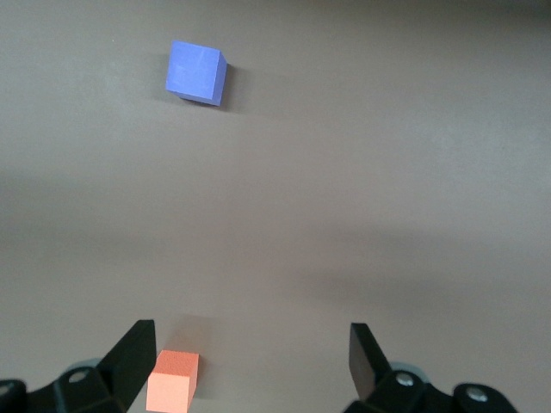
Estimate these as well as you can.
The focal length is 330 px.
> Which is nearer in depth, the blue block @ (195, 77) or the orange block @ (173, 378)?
the blue block
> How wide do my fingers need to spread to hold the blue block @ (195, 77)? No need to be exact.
approx. 7 cm
